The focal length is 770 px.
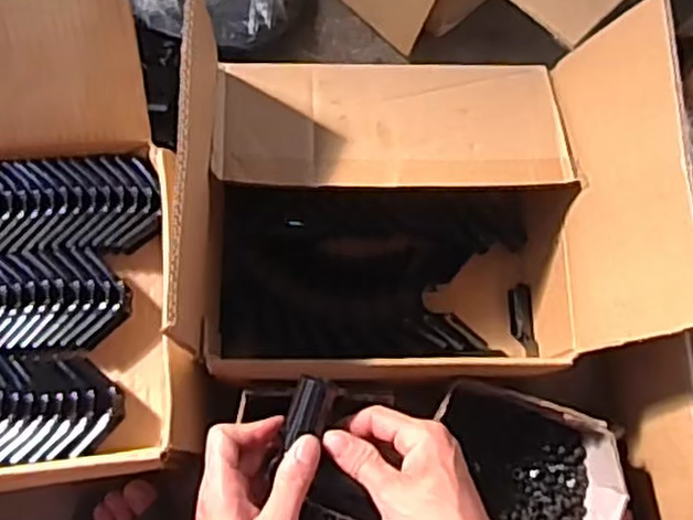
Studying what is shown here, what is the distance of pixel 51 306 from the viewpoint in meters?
0.667

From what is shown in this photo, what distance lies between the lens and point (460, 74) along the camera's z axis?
2.316 feet

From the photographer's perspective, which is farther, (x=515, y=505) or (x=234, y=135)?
(x=515, y=505)

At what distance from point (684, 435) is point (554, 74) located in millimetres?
330

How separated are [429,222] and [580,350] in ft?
0.664

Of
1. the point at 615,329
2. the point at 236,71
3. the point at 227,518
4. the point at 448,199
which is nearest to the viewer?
the point at 227,518

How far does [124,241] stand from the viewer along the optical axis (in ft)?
2.295

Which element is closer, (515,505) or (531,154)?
(531,154)

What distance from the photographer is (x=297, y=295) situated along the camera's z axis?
75.8 cm

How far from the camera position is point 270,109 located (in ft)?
2.209

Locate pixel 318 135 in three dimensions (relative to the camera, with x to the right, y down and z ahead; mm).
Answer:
(-25, -109, 663)

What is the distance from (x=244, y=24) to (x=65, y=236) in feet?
1.007

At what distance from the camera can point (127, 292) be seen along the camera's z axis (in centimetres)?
69.0

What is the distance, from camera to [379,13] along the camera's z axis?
0.829 metres

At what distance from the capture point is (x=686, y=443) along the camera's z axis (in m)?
0.646

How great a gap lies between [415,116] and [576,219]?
164 mm

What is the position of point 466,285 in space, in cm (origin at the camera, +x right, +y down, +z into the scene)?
(11.9, 2.4, 77.2)

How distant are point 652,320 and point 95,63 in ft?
1.615

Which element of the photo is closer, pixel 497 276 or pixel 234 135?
pixel 234 135

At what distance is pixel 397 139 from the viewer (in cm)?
66.4

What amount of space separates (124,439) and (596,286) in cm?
41.7

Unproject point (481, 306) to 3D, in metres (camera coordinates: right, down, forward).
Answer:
(0.134, 0.045, 0.772)

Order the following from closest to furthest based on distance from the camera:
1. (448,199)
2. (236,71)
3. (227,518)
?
1. (227,518)
2. (236,71)
3. (448,199)
